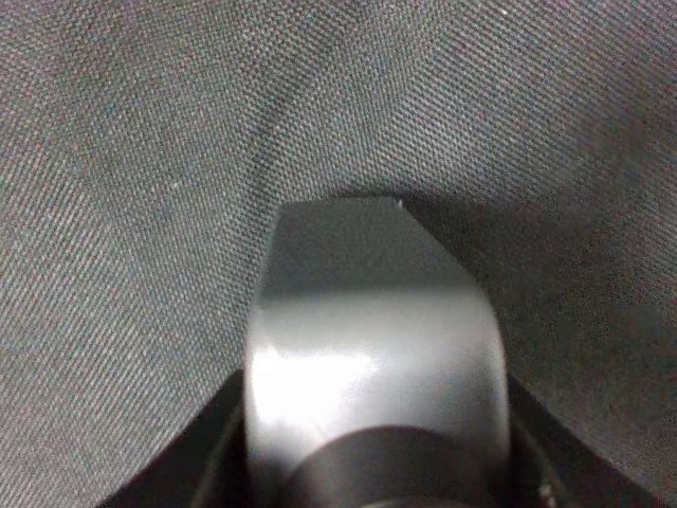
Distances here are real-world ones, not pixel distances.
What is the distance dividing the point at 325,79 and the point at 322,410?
0.134 m

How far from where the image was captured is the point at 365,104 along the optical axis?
0.654 ft

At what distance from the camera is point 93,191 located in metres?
0.202

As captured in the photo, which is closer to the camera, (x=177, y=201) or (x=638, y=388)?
(x=177, y=201)

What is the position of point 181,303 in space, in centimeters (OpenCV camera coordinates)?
(-5.2, 1.7, 21.3)

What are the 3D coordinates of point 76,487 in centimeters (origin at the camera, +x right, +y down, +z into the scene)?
(-9.2, 8.3, 22.8)

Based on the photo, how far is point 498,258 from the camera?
213 mm

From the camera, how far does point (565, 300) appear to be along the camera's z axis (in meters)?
0.217

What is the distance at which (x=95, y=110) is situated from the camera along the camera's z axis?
7.76 inches

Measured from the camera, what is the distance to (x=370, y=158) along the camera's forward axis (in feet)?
0.668

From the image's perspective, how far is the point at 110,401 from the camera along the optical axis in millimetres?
221

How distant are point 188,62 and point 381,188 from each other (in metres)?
0.070

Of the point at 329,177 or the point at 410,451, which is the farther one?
the point at 329,177

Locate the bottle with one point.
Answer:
(369, 318)

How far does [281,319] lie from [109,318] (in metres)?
0.140

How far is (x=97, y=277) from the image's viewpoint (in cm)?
21.0

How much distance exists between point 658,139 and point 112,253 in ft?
0.580

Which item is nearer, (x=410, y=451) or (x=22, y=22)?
(x=410, y=451)
